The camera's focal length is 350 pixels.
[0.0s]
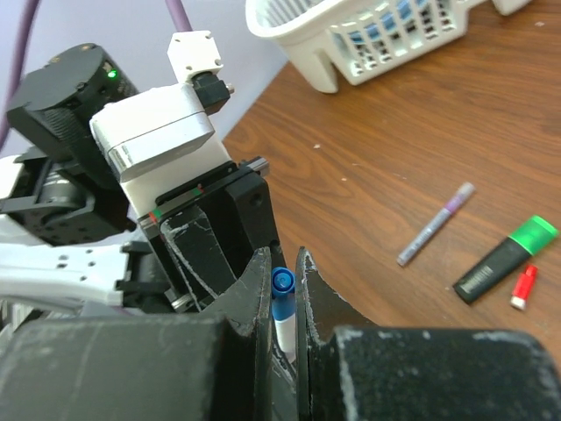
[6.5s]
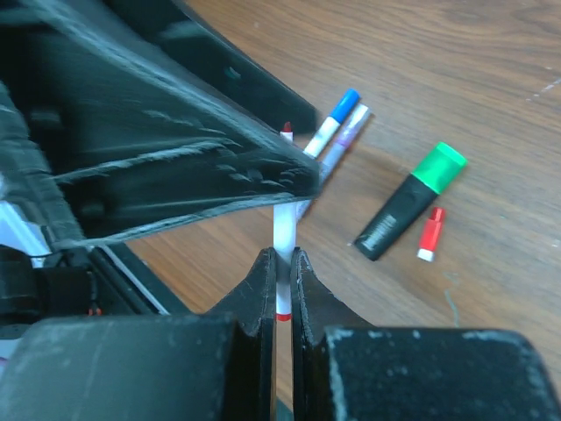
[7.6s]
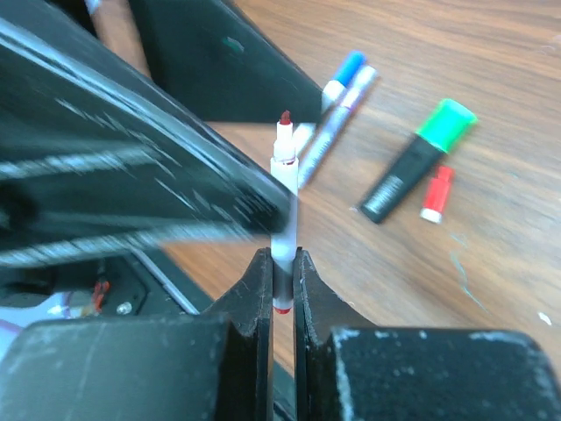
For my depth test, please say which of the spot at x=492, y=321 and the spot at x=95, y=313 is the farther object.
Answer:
The spot at x=95, y=313.
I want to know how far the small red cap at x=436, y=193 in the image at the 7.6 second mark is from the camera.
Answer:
About 0.251 metres.
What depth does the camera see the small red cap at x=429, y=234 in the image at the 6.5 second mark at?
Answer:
About 0.259 metres.
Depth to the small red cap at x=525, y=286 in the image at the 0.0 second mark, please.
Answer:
About 0.312 metres.
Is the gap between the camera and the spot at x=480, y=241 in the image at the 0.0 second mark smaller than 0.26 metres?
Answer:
No.
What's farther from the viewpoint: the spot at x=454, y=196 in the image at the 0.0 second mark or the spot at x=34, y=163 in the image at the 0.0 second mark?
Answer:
The spot at x=454, y=196 in the image at the 0.0 second mark.
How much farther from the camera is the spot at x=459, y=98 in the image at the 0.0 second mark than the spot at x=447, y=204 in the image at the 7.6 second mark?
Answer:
0.185 metres.
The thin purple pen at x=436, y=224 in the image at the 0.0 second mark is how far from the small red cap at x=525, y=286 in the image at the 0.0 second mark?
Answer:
About 0.104 metres.
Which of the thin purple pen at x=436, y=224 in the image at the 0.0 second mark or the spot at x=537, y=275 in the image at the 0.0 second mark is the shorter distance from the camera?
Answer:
The spot at x=537, y=275 in the image at the 0.0 second mark.
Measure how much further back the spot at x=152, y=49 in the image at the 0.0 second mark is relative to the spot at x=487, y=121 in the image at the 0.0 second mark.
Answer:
About 0.173 metres.
